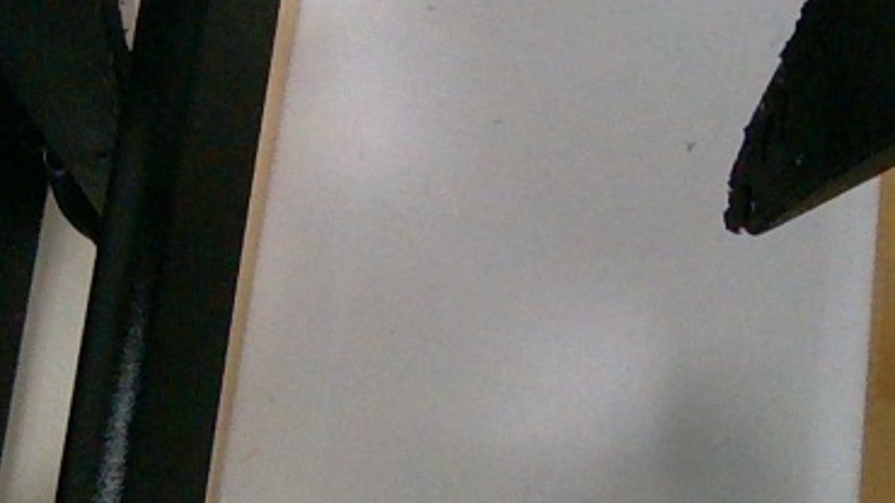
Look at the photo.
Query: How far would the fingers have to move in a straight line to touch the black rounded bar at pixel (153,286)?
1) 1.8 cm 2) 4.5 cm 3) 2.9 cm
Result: 2) 4.5 cm
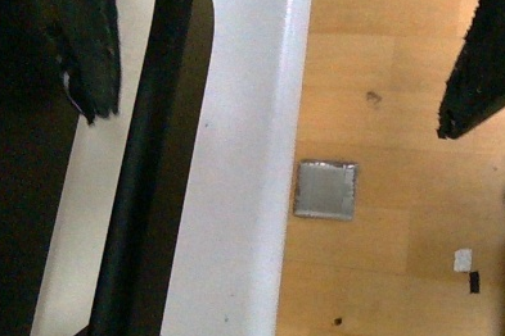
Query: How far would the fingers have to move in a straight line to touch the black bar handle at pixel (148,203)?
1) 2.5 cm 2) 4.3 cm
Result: 2) 4.3 cm
